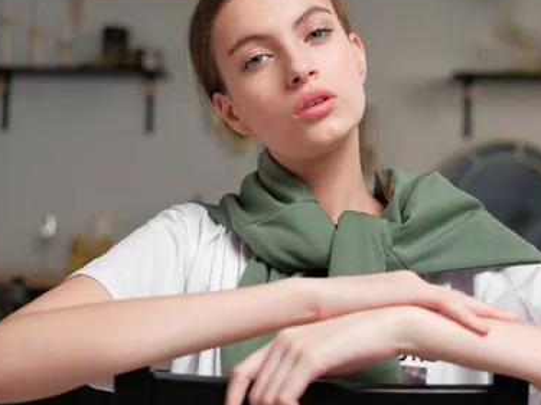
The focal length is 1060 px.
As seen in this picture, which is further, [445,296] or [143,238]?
[143,238]

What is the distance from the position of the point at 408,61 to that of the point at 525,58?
48 cm

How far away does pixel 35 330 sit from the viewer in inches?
41.7

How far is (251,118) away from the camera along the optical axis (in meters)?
1.31

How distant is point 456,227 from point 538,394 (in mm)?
232

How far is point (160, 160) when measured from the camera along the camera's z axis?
4.47 meters

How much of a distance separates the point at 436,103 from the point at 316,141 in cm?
319

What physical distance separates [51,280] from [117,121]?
2.52 feet

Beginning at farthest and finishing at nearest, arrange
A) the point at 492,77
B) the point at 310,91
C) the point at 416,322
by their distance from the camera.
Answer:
1. the point at 492,77
2. the point at 310,91
3. the point at 416,322

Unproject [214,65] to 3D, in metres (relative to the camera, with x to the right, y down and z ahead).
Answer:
(-0.07, -0.18, 1.37)

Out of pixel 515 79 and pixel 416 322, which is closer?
pixel 416 322

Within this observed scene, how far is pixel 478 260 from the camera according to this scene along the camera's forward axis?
1.28 m

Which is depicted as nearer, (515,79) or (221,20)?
(221,20)

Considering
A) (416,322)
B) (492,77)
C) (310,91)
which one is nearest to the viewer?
(416,322)

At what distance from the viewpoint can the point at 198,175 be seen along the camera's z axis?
4463 millimetres

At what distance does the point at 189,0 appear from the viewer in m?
4.47

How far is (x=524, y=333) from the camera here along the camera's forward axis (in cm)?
96

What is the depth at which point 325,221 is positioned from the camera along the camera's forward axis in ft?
4.25

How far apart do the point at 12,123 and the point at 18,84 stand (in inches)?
6.5

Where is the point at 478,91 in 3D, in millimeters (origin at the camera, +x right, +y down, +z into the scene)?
(861, -460, 4349)

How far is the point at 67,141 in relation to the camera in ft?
14.8

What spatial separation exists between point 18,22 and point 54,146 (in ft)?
1.81

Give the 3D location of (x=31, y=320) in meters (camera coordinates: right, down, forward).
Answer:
(-0.24, 0.12, 1.07)
